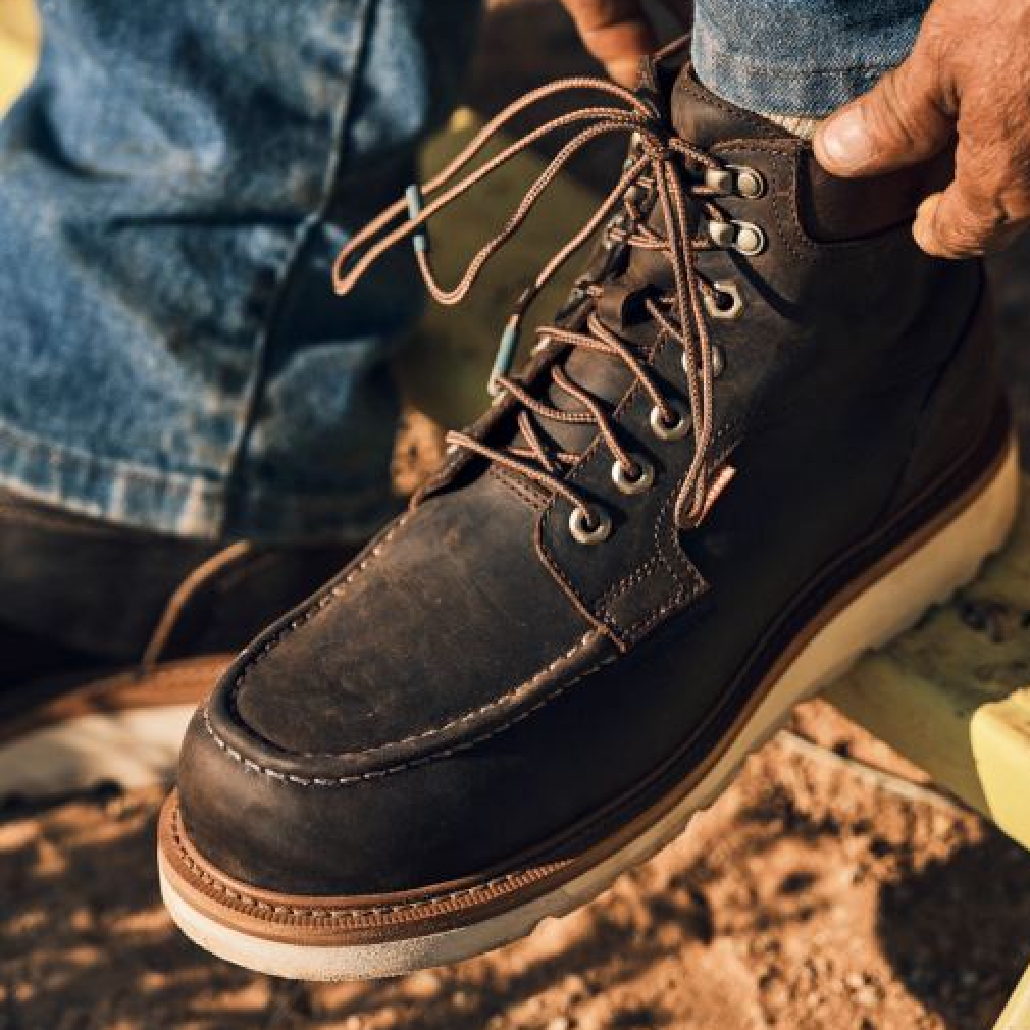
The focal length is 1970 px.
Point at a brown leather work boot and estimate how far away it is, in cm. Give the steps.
Location: (608, 559)
Endpoints: (249, 959), (910, 184)
Apparent size = sqrt((910 - 249)^2 + (959 - 184)^2) = 1019 px
Physical size ≈ 29.4 cm
Distance from the camera = focal length * physical size / apparent size = 1970 * 29.4 / 1019 = 56.8 cm
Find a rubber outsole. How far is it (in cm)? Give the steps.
Location: (655, 827)
Endpoints: (251, 967), (1010, 527)
Apparent size = sqrt((1010 - 251)^2 + (967 - 527)^2) = 877 px
Physical size ≈ 26.5 cm
Distance from the camera = focal length * physical size / apparent size = 1970 * 26.5 / 877 = 59.5 cm
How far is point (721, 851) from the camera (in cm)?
72.0
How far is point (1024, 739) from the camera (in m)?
0.591
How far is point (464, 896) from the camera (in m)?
0.554
